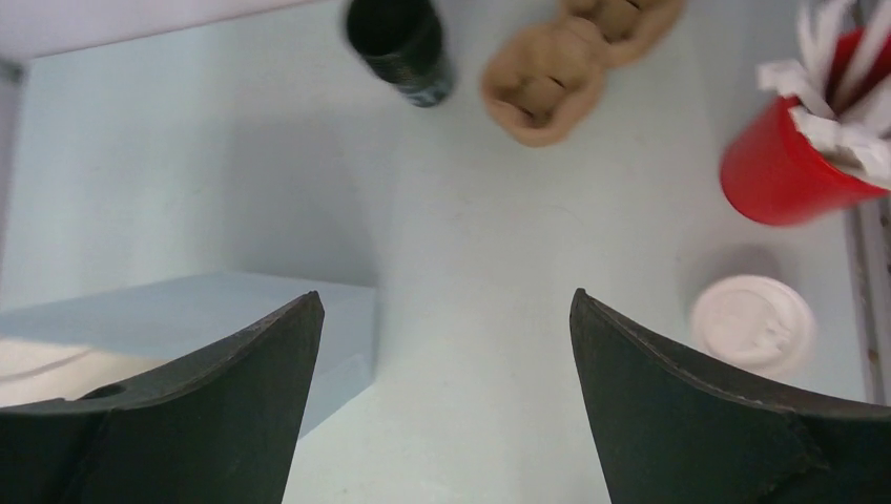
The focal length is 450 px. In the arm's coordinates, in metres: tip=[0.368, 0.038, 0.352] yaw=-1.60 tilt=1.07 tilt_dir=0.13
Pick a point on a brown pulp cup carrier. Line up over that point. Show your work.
Brown pulp cup carrier: pixel (542, 86)
Going straight down, the gripper lands at: (535, 318)
Gap right in the picture ≈ 0.017 m
Gap up in the picture ≈ 0.240 m
Picture right, in the arm's axes = (cos(yaw), sin(yaw)) = (cos(-1.60), sin(-1.60)) = (-0.029, -1.000)
Picture up, in the arm's axes = (-sin(yaw), cos(yaw)) = (1.000, -0.029)
Move = gap right × picture right + gap up × picture up = 0.017 × (-0.029, -1.000) + 0.240 × (1.000, -0.029) = (0.240, -0.024) m
New position = tip + move = (0.368, 0.038) + (0.240, -0.024) = (0.608, 0.014) m
Length of the move = √(0.240² + (-0.024)²) = 0.241 m
Lined up before moving (within 0.02 m)? 0.241 ≥ 0.02, so no
